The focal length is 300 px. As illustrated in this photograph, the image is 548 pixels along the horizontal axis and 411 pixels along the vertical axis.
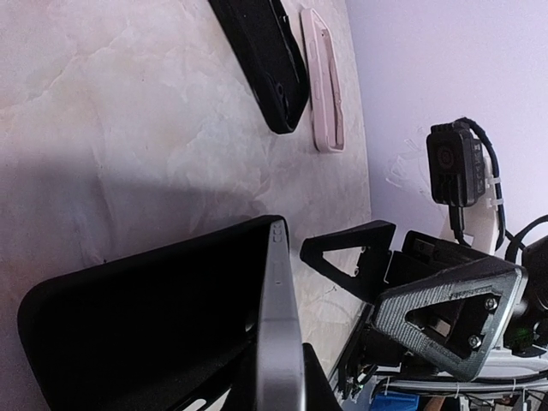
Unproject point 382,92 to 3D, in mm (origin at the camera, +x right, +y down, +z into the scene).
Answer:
(215, -228, 550)

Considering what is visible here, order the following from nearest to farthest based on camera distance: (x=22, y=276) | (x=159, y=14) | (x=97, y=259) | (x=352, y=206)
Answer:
(x=22, y=276) < (x=97, y=259) < (x=159, y=14) < (x=352, y=206)

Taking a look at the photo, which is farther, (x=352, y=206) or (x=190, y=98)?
(x=352, y=206)

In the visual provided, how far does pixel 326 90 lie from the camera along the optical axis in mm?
307

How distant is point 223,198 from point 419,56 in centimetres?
55.3

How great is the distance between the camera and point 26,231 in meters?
0.067

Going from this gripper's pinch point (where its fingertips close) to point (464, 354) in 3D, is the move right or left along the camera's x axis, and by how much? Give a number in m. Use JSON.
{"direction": "right", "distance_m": 0.095}

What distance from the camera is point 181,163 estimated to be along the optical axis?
4.97 inches

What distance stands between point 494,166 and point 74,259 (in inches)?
8.82

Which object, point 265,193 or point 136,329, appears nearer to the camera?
point 136,329

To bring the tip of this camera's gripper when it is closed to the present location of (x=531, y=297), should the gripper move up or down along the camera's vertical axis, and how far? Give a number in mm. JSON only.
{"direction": "down", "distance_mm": 20}

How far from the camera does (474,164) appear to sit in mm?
158

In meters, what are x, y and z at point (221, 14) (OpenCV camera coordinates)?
(-0.030, -0.108, 0.146)

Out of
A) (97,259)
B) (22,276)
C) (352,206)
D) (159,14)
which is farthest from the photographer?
(352,206)

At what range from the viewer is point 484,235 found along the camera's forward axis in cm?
16.7

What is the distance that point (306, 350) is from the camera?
0.279 feet

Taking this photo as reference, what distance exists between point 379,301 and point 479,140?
0.406 feet

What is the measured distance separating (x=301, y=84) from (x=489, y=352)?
0.230 metres

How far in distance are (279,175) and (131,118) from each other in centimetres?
12.1

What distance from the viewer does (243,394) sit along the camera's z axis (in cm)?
6.5

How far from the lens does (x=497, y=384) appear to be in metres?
0.475

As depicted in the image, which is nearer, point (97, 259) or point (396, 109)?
point (97, 259)

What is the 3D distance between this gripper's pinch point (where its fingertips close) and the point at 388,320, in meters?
0.053

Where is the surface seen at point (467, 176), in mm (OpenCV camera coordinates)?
(117, -18, 158)

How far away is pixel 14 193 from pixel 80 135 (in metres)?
0.030

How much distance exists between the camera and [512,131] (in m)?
0.441

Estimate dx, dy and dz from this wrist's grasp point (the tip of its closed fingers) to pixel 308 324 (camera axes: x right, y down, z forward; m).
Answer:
(0.028, 0.052, 0.154)
